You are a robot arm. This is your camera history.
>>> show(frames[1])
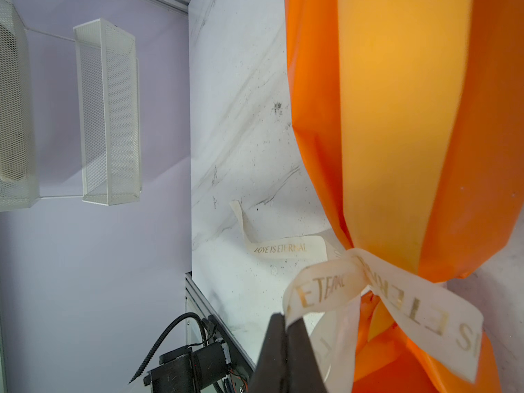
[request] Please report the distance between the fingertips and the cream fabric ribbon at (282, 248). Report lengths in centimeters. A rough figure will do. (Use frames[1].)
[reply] 22
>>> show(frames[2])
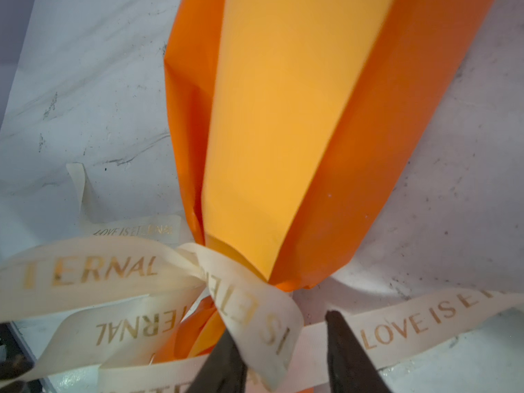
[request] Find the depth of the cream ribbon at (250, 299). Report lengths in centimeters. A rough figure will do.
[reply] 8
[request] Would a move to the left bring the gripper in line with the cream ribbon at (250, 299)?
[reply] yes
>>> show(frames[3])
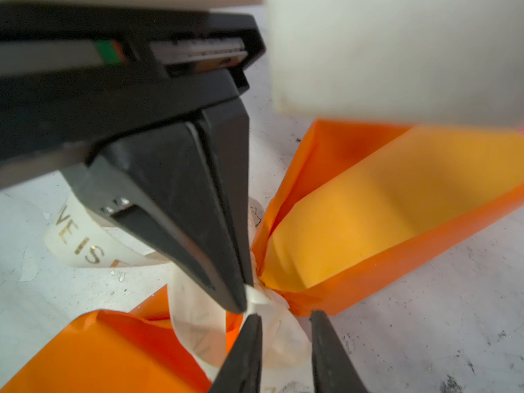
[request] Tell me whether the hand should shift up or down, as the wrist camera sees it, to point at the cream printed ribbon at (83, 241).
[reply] up
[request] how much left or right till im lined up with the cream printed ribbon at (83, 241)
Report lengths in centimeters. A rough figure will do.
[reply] left: 9
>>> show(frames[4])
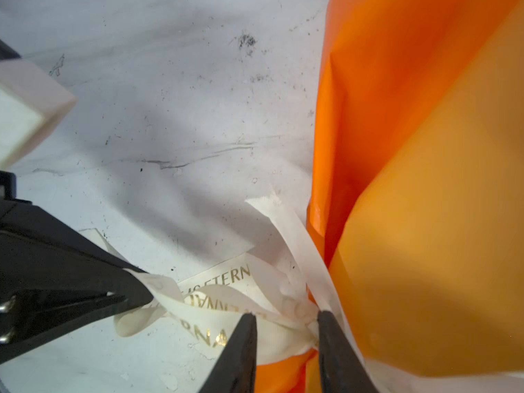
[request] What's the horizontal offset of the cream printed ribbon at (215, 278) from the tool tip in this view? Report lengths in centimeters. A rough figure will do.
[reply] left: 5
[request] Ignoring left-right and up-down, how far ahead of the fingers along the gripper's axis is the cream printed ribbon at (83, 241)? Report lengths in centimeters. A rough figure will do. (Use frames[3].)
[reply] 3
